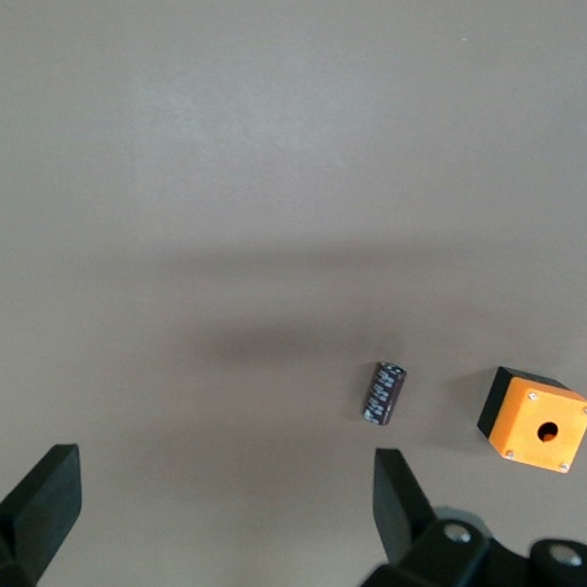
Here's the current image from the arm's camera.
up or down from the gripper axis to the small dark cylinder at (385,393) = down
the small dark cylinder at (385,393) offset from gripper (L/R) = right: 14.0 cm
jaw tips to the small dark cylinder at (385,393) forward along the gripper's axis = 35.0 cm
